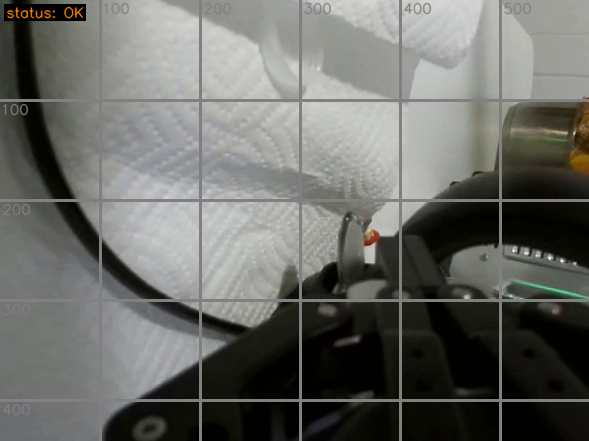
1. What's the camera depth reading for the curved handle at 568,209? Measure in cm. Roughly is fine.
roughly 15 cm
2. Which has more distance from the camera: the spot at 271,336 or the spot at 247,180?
the spot at 247,180
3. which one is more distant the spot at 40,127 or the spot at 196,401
the spot at 40,127
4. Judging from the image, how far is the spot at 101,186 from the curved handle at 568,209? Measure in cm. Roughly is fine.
roughly 14 cm
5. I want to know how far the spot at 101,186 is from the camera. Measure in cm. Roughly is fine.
roughly 15 cm
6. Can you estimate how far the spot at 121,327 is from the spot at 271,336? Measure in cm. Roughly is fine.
roughly 8 cm
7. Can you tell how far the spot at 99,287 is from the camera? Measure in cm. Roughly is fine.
roughly 16 cm
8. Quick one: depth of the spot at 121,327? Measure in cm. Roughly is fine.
roughly 17 cm
